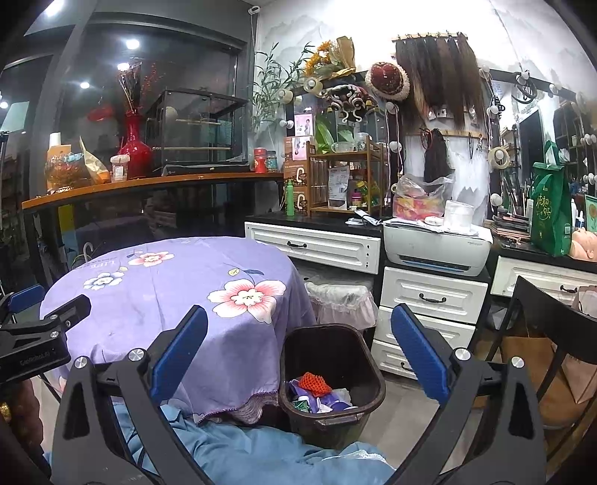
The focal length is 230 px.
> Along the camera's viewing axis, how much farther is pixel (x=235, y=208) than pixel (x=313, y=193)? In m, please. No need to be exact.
0.54 meters
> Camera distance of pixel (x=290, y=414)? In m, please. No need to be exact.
0.33 meters
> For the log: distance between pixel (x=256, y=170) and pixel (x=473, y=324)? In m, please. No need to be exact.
1.42 meters
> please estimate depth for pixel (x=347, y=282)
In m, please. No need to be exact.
1.03 meters
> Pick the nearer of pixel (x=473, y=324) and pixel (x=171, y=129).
Pixel (x=473, y=324)
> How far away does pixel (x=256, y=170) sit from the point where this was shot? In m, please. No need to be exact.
1.39 meters
